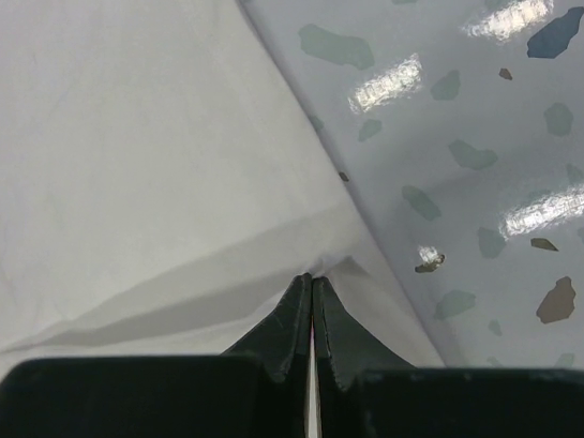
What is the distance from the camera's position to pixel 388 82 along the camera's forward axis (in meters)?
0.164

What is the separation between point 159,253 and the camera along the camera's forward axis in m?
0.229

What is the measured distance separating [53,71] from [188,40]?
78mm

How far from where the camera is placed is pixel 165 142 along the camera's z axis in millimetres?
206

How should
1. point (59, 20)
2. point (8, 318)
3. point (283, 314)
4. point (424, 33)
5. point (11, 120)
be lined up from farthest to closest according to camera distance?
1. point (8, 318)
2. point (11, 120)
3. point (59, 20)
4. point (424, 33)
5. point (283, 314)

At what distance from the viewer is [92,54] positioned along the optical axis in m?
0.204

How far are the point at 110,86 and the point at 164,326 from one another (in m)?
0.131

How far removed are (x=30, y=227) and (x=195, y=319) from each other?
11.5 cm

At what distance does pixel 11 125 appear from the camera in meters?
0.235

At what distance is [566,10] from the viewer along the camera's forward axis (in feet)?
0.450

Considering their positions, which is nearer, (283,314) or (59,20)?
(283,314)

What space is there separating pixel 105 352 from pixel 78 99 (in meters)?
0.155

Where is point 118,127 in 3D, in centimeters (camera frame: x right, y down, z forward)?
(-8.5, -4.4, 21.2)

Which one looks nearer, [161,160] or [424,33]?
[424,33]

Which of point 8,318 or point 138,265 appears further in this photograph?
point 8,318

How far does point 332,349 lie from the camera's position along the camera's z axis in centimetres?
8.2

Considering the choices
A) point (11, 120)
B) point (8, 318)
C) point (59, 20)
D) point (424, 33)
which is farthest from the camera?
point (8, 318)

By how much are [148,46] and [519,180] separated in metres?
0.167

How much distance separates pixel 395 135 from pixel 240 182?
7.4 centimetres

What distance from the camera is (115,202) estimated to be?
0.748ft

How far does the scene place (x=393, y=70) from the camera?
161 mm

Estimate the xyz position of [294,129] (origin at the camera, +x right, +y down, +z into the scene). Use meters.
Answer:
(0.001, -0.038, 0.182)

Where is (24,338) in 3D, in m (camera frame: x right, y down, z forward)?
(-0.183, 0.082, 0.293)
